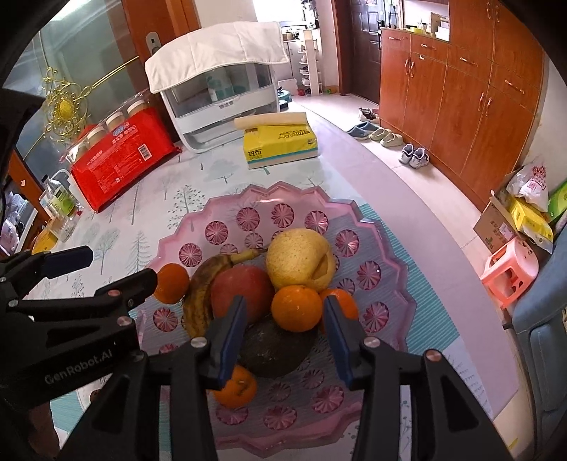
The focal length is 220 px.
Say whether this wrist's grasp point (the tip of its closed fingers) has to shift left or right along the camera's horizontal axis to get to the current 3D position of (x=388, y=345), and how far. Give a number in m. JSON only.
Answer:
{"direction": "right", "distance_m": 0.040}

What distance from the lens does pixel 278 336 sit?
170mm

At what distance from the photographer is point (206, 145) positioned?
46.8 cm

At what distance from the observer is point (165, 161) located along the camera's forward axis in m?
0.49

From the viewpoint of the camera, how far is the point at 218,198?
0.26m

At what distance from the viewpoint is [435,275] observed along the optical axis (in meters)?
0.23

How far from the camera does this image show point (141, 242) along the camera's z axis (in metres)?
0.34

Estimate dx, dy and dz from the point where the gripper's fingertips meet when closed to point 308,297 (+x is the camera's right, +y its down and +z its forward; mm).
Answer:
(18, 4, 31)

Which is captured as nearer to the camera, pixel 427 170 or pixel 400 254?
pixel 400 254

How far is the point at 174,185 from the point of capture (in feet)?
1.36

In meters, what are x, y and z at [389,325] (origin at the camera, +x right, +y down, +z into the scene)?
(0.089, 0.069, 0.159)

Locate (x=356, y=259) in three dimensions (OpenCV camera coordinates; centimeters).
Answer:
(7.5, 1.6, 21.6)

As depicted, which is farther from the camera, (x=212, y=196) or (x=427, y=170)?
(x=427, y=170)

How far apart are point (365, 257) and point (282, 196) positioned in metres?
0.12

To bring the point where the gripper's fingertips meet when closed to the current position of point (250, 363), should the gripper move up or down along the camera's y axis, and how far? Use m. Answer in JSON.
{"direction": "down", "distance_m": 0.066}

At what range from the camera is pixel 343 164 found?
1.207ft

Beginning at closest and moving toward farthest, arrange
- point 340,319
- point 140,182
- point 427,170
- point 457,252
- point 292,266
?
point 340,319 → point 292,266 → point 457,252 → point 140,182 → point 427,170

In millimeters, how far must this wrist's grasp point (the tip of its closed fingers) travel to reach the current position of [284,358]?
69

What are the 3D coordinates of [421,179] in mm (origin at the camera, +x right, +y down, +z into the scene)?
(1028, -485, 1329)

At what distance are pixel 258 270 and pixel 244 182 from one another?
22.6cm

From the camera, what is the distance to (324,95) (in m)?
2.53

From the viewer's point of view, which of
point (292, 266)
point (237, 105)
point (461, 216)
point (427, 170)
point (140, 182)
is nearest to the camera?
point (292, 266)

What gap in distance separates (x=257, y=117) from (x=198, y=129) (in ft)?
0.51

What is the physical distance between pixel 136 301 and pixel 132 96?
711 mm

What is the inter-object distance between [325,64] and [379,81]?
892 millimetres

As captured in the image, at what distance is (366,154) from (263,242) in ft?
0.92

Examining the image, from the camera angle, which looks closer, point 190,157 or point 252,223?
point 252,223
